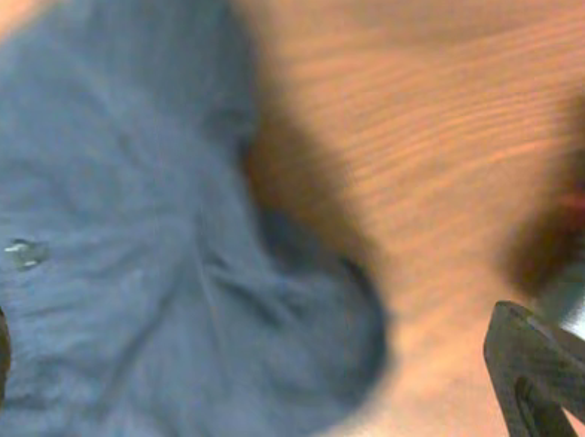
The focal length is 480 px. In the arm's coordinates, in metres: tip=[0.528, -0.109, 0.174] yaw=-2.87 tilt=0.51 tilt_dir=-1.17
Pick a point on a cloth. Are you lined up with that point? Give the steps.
Cloth: at (37, 193)
Spot straight below the gripper: (268, 251)
Offset right in the picture ≈ -0.129 m
Offset up in the picture ≈ 0.032 m
Picture right, in the arm's axes = (cos(yaw), sin(yaw)) = (cos(-2.87), sin(-2.87)) = (-0.963, -0.268)
Picture up, in the arm's axes = (-sin(yaw), cos(yaw)) = (0.268, -0.963)
Move = offset right × picture right + offset up × picture up = -0.129 × (-0.963, -0.268) + 0.032 × (0.268, -0.963) = (0.133, 0.004) m
Target = tip + move = (0.528, -0.109) + (0.133, 0.004) = (0.661, -0.105) m
Distance to move = √(0.133² + 0.004²) = 0.133 m
Lined up (within 0.02 m)? 0.133 ≥ 0.02, so no
